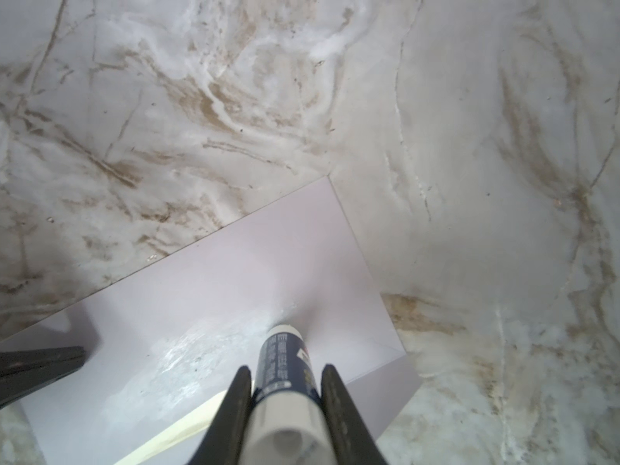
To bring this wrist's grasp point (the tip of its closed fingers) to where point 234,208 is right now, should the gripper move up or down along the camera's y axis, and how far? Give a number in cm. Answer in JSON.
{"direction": "up", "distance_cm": 6.3}

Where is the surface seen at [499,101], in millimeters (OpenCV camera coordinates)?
(112, -73, 167)

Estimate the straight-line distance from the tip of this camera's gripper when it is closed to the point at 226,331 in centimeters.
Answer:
7.2

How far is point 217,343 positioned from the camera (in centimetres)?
15.2

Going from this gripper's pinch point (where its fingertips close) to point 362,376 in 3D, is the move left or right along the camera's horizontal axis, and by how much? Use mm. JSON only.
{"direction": "right", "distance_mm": 40}

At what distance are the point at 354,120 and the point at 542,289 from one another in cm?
14.8

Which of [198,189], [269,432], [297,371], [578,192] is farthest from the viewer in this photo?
[578,192]

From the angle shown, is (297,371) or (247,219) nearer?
(297,371)

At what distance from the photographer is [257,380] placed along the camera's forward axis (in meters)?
0.091

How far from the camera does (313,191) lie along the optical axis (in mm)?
157

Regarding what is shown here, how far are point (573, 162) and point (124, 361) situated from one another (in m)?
0.291

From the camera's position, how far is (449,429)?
0.166 metres

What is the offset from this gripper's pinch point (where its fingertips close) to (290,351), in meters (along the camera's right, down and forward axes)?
(0.002, -0.007, 0.007)

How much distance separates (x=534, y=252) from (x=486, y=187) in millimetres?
46

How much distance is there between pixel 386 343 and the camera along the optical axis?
162 mm

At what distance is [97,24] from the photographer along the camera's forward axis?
0.472 ft

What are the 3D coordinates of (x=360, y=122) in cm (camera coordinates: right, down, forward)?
(3.0, -6.2, 15.9)

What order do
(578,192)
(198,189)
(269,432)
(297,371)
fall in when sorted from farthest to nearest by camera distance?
(578,192), (198,189), (297,371), (269,432)

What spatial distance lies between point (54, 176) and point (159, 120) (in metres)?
0.070

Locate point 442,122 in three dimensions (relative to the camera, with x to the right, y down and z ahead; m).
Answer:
(0.078, -0.062, 0.164)

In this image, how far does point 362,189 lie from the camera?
0.524ft

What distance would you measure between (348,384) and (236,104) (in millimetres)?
171

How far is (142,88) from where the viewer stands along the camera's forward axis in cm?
14.7

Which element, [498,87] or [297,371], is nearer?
[297,371]

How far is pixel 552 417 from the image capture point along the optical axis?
17.2 centimetres

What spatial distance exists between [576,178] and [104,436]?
318mm
